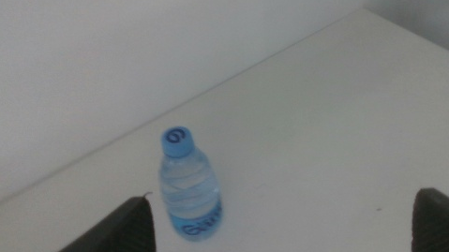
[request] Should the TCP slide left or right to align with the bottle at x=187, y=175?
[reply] left
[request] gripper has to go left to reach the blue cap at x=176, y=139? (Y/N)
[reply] Y
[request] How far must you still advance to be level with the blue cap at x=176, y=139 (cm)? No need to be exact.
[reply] 30 centimeters
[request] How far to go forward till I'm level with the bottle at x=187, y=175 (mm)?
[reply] 300 millimeters
